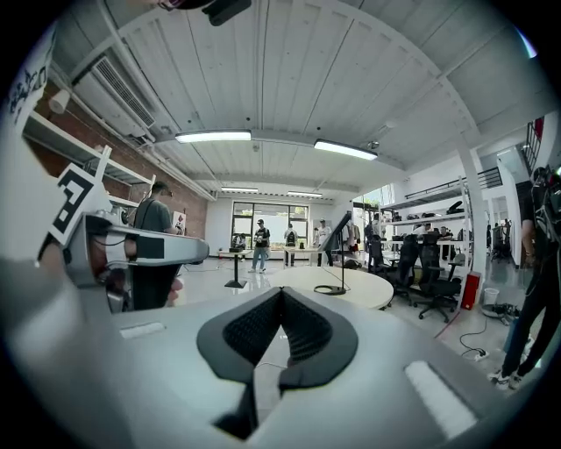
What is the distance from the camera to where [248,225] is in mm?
4194

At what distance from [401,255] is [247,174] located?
135.27 inches

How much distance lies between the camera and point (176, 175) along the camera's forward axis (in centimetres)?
232.0

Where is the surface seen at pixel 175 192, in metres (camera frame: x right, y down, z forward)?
(-2.618, -0.783, 2.670)

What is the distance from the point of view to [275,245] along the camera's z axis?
4.27 metres

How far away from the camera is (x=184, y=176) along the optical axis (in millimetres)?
2416

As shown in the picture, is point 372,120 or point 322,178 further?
point 322,178

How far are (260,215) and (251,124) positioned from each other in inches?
115.35

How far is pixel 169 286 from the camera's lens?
0.322 ft

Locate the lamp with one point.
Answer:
[339,231]

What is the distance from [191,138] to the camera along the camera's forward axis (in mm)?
1291

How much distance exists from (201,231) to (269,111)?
4048 millimetres

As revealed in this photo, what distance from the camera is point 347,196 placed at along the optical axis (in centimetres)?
392.8

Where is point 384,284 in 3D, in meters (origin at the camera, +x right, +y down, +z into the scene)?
(0.663, 0.392, 0.690)

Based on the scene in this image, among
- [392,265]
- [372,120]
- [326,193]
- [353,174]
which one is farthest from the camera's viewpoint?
[326,193]

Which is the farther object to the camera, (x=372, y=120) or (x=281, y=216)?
(x=281, y=216)

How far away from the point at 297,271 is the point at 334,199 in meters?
3.88

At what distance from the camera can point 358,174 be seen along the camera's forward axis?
2.68 metres
